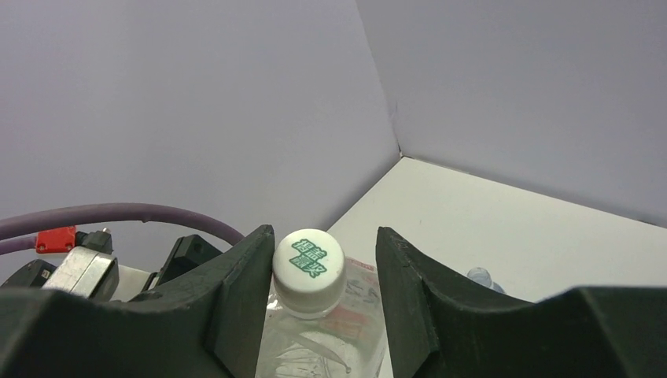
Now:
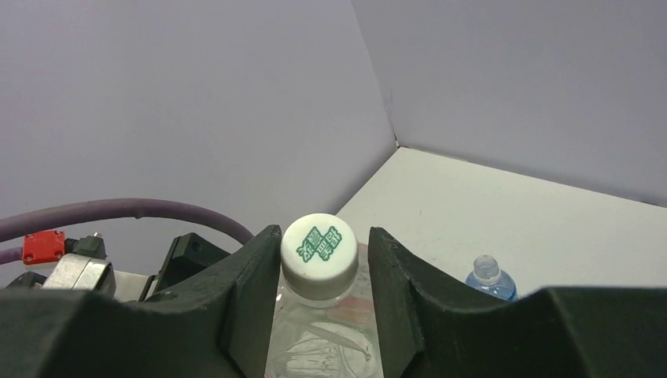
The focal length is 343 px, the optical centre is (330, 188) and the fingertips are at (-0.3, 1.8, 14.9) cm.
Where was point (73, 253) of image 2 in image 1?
[82, 246]
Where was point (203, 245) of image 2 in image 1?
[205, 247]
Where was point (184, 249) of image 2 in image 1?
[186, 249]
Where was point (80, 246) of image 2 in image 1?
[89, 239]
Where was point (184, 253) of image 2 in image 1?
[186, 253]
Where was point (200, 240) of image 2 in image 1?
[202, 242]
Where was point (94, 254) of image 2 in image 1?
[102, 249]
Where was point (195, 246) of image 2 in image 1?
[197, 248]
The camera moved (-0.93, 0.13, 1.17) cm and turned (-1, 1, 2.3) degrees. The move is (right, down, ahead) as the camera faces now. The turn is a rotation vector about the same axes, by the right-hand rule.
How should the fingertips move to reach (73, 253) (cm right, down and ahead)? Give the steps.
Match in image 1: (82, 246)
Lens distortion: small
Without the rotation = (82, 246) rotated by (1, -1, -2.3) degrees = (76, 251)
Shift in x = 76 - 73 = 3 px, too small to triangulate
Depth by eye ≈ 19.7 cm
Right of the camera ≈ -15.0 cm
Down from the camera ≈ 3.8 cm
Offset = (right, down, depth) - fingertips = (-15.0, 3.8, 19.7) - (-0.3, 1.8, 14.9) = (-14.7, 2.0, 4.8) cm
Would closing now pinch that exact spot? no
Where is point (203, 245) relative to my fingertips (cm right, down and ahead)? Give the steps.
Match in image 1: (205, 247)
Lens distortion: small
Without the rotation = (205, 247) rotated by (1, -1, -2.3) degrees = (201, 246)
Shift in x = 201 - 203 = -2 px, too small to triangulate
Depth by eye ≈ 25.5 cm
Right of the camera ≈ -9.6 cm
Down from the camera ≈ 4.2 cm
Offset = (right, down, depth) - fingertips = (-9.6, 4.2, 25.5) - (-0.3, 1.8, 14.9) = (-9.3, 2.4, 10.6) cm
Would closing now pinch that exact spot? no
